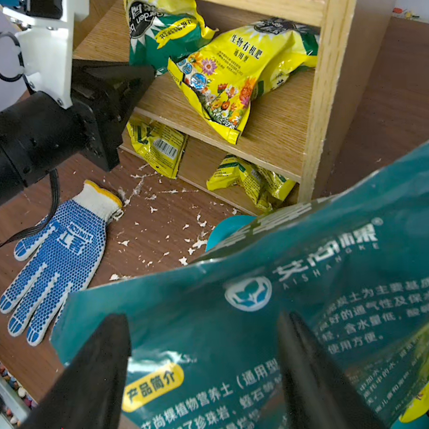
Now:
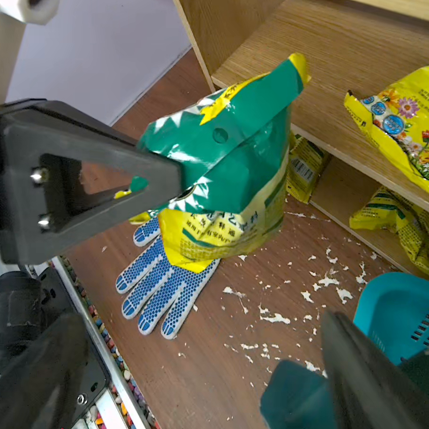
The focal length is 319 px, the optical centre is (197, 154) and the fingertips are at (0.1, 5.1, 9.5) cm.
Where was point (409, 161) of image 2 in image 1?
[204, 109]
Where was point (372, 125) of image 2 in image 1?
[183, 83]
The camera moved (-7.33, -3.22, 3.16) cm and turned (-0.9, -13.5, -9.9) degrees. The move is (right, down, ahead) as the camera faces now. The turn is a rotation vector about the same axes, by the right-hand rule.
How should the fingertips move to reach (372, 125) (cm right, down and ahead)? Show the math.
In image 1: (183, 83)
Lens distortion: small
Without the rotation = (183, 83) rotated by (0.9, 13.5, 9.9) degrees = (272, 81)
Disparity in x = 272 − 372 = -100 px
Pixels from centre = 272 − 197 = 75 px
Depth = (focal length × move right − pixels from centre × move ahead) ÷ disparity = (319 × (-7.33) − 75 × 3.16) ÷ (-100) = (-2338.27 − 237) ÷ (-100) = -2575.27 ÷ (-100) = 25.8 cm
Right of the camera ≈ 14.2 cm
Down from the camera ≈ -2.2 cm
Offset = (right, down, depth) − fingertips = (14.2, -2.2, 25.8) − (0.1, 5.1, 9.5) = (14.1, -7.3, 16.3) cm
Between the fingers? no
